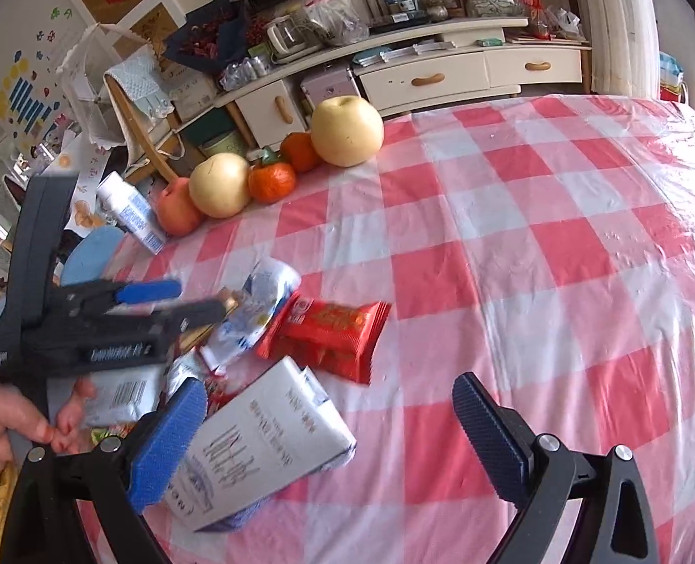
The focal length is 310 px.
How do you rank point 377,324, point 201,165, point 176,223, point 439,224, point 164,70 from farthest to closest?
point 164,70 > point 176,223 > point 201,165 > point 439,224 > point 377,324

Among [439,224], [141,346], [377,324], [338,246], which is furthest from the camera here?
[338,246]

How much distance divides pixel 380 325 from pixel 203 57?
1.44 m

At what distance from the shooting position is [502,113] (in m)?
0.30

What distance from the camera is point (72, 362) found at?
0.10m

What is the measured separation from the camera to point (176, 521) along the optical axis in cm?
14.5

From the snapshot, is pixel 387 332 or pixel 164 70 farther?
pixel 164 70

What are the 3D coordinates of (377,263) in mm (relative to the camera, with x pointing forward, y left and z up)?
(230, -22, 14)

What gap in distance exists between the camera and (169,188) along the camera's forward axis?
342 mm

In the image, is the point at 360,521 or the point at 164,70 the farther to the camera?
the point at 164,70

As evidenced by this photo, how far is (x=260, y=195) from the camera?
32.4 cm

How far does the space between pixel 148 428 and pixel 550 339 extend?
0.20 metres

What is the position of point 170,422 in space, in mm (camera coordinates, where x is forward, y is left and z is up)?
(76, 54, -43)

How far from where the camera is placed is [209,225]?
14.36 inches

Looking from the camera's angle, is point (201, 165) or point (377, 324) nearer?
point (377, 324)

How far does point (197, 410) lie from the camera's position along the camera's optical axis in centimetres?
9.6

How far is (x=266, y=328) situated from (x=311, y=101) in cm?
121.2

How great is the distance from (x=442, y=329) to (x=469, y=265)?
0.05m

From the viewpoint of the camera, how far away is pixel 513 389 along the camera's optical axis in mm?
143

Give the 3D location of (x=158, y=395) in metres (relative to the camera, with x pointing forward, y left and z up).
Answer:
(0.195, 0.147, -0.089)

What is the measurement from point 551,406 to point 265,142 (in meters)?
1.49

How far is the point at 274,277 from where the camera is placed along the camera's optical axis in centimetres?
20.8

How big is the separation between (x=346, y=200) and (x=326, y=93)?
3.528 ft
